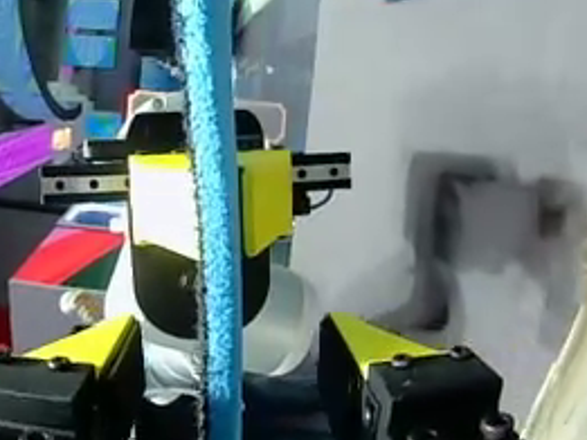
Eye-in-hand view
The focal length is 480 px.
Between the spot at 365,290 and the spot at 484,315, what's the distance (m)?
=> 0.272
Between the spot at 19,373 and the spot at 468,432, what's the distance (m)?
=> 0.082
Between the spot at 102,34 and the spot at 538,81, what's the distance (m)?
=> 7.541
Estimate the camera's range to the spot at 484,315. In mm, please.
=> 401
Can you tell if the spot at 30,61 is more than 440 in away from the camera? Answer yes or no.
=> No.
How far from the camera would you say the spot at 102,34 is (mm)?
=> 6597
